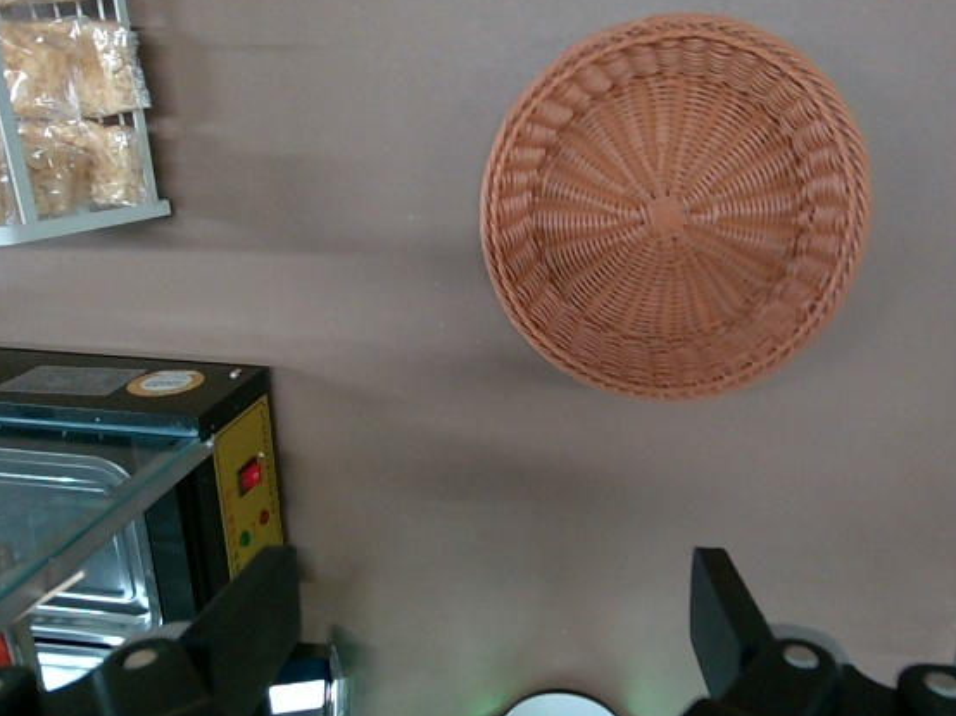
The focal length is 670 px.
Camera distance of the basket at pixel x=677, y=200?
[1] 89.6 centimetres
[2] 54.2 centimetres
2
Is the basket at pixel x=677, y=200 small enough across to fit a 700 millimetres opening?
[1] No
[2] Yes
2
